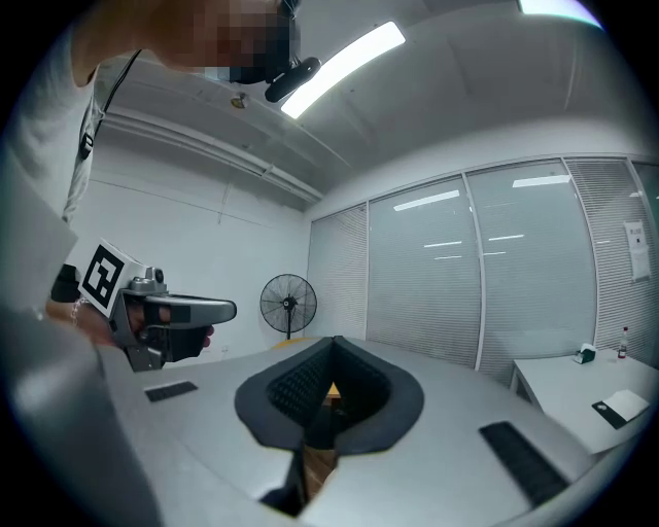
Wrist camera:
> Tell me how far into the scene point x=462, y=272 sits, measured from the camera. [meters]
1.07
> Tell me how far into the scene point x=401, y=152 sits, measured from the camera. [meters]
1.63
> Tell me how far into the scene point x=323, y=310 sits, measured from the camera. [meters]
2.09
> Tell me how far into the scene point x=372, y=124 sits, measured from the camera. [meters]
1.89
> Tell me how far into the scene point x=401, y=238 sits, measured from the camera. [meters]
1.52
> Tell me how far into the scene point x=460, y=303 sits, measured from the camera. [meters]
1.04
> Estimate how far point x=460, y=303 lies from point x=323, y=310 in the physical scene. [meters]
1.60
